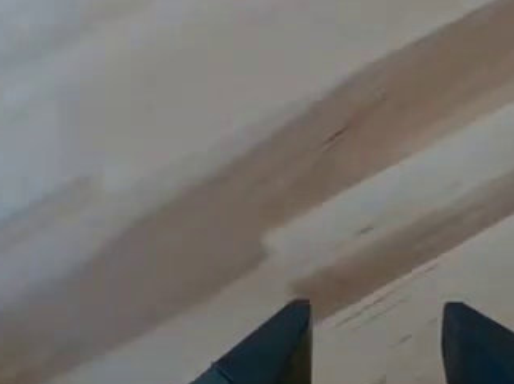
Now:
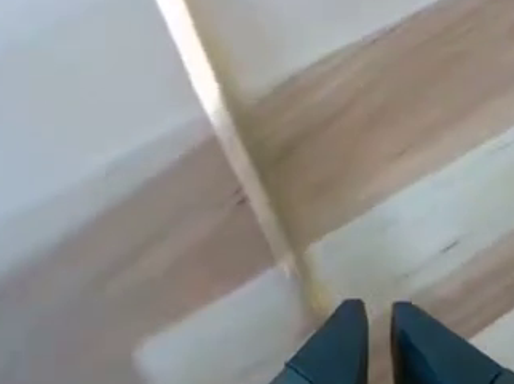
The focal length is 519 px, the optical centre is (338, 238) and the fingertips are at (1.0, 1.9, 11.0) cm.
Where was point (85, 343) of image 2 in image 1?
[234, 230]
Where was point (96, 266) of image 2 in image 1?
[242, 186]
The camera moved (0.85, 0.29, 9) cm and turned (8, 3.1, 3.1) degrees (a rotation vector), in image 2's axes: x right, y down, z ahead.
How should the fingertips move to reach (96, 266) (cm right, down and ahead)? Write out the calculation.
In image 1: (242, 186)
Lens distortion: small
Without the rotation = (242, 186) rotated by (-8, -3.1, -3.1) degrees = (212, 265)
Shift in x = 212 − 96 = 116 px
Pixels from centre = 212 − 338 = -126 px
Depth = (focal length × move right − pixels from centre × move ahead) ÷ shift = (519 × 0.85 − (-126) × 9) ÷ 116 = (441.15 − (-1134)) ÷ 116 = 1575.15 ÷ 116 = 13.6 cm
Right of the camera = (x − centre x) × depth ÷ focal length = (96 − 338) × 13.6 ÷ 519 = -6.3 cm
Down from the camera = (y − centre y) × depth ÷ focal length = (266 − 238) × 13.6 ÷ 519 = 0.7 cm
Offset = (right, down, depth) − fingertips = (-6.3, 0.7, 13.6) − (1.0, 1.9, 11.0) = (-7.3, -1.2, 2.6) cm
Between the fingers? no
